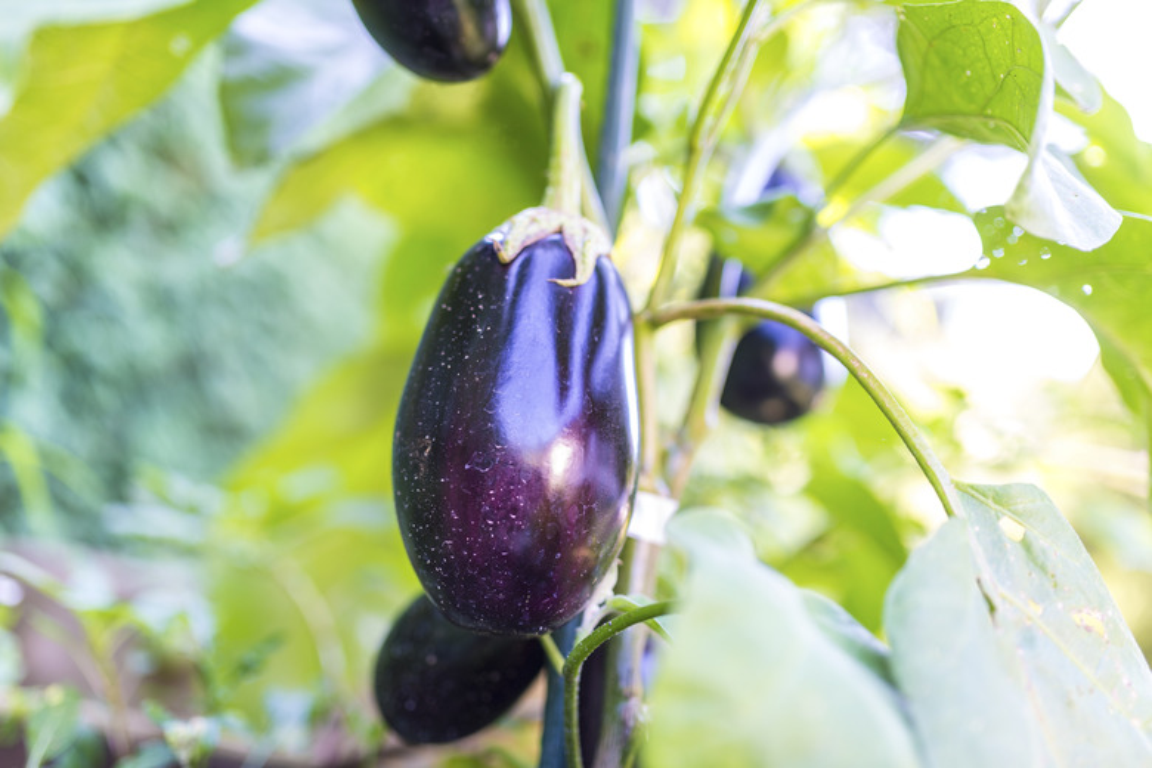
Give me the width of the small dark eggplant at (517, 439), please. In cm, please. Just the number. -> 8.8
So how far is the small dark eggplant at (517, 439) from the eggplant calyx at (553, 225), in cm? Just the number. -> 10.7
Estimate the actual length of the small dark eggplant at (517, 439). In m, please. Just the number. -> 0.141
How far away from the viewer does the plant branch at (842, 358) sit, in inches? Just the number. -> 16.0
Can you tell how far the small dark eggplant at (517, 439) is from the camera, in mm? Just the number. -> 390
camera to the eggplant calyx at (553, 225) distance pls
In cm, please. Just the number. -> 45.5
